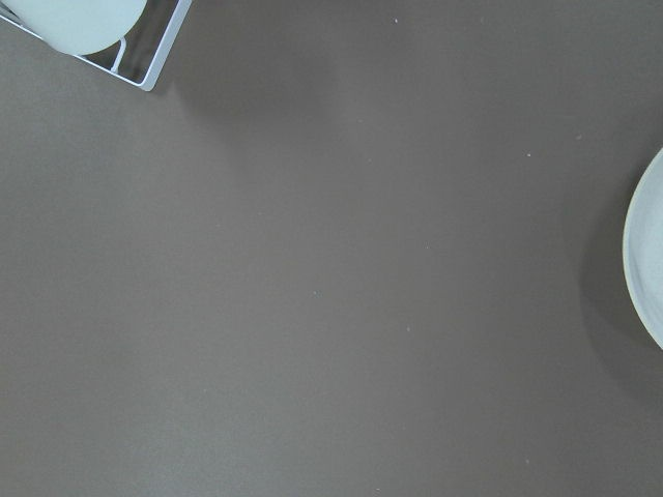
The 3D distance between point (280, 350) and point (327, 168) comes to 14.1 cm.
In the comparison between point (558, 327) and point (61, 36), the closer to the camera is point (61, 36).
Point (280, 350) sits 36.3 cm from the camera.
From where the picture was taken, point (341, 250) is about 35.5 cm away.
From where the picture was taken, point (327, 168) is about 35.3 cm away.
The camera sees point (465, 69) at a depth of 34.1 cm.
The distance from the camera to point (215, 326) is 36.6 cm.
